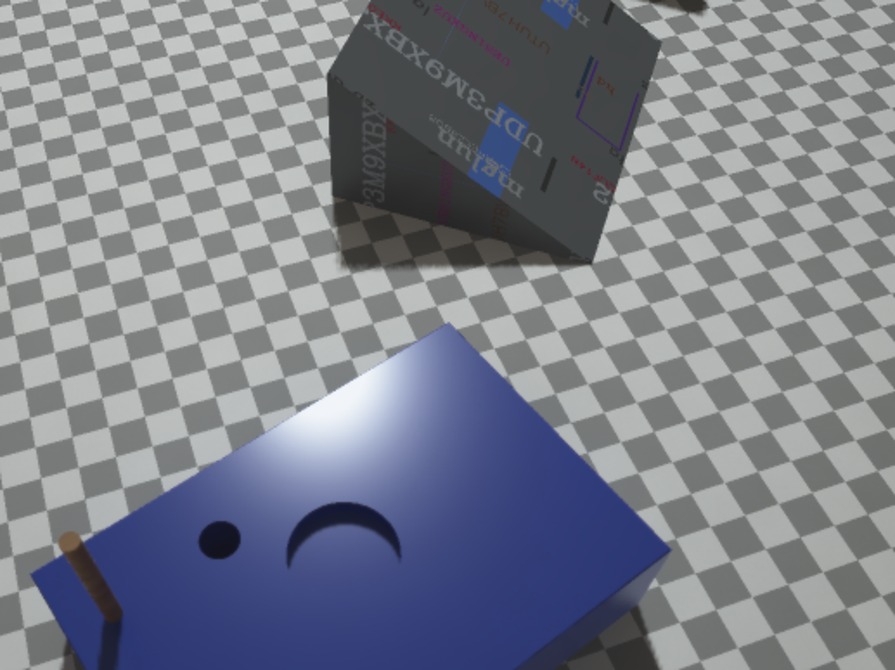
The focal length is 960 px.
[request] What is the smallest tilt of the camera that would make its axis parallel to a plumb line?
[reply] 37 deg
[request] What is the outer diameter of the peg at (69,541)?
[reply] 0.5 cm
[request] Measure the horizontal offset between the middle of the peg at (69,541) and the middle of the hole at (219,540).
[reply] 3.2 cm
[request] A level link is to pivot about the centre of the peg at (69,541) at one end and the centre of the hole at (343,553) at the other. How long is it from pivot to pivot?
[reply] 6.0 cm
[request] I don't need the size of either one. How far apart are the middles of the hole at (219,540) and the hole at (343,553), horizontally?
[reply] 3.3 cm
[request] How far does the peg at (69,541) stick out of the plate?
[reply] 4.3 cm
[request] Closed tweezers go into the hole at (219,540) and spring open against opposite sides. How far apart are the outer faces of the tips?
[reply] 1.1 cm
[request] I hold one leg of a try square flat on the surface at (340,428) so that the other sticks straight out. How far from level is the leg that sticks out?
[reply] 90 deg
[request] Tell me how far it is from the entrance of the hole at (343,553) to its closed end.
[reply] 0.6 cm
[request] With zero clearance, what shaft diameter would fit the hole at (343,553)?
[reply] 3.0 cm
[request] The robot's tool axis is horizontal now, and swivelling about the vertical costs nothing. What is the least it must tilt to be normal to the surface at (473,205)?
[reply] 0 deg
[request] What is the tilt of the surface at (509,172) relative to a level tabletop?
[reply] 29 deg
